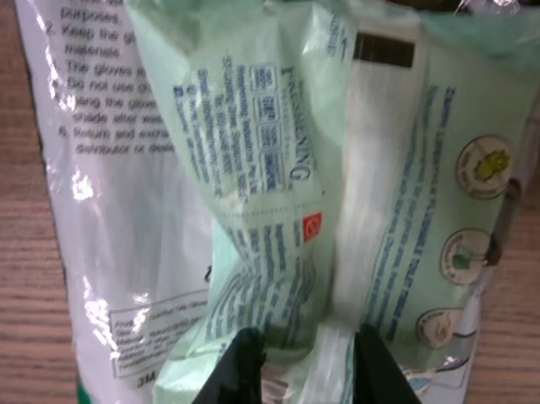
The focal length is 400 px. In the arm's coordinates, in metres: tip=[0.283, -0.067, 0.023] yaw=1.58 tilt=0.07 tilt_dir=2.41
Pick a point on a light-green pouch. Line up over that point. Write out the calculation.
Light-green pouch: at (346, 103)
Spot straight below the gripper: (314, 344)
Error right in the image ≈ 0.006 m
Error up in the image ≈ 0.058 m
Image right, in the arm's axes = (cos(yaw), sin(yaw)) = (cos(1.58), sin(1.58)) = (-0.009, 1.000)
Image up, in the arm's axes = (-sin(yaw), cos(yaw)) = (-1.000, -0.009)
Move = error right · image right + error up · image up = 0.006 · (-0.009, 1.000) + 0.058 · (-1.000, -0.009) = (-0.058, 0.005) m
Target = tip + move = (0.283, -0.067) + (-0.058, 0.005) = (0.225, -0.062) m
Distance to move = √((-0.058)² + 0.005²) = 0.058 m
Already lined up (within 0.02 m)? 0.058 ≥ 0.02, so no
